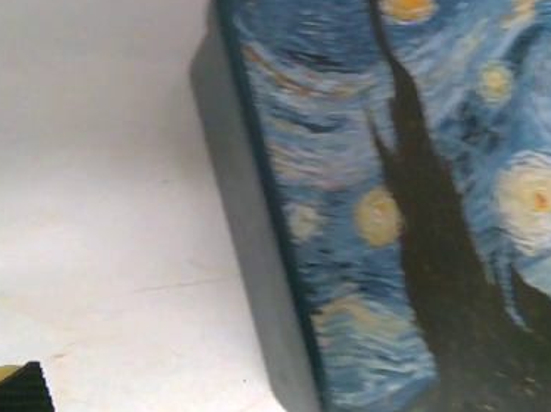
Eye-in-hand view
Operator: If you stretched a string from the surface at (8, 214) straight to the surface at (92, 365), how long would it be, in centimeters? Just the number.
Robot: 5
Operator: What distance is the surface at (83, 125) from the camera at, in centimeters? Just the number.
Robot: 18
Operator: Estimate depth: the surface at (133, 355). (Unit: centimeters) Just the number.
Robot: 18
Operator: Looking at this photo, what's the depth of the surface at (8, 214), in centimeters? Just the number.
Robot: 17
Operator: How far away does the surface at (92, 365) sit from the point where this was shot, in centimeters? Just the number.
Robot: 18
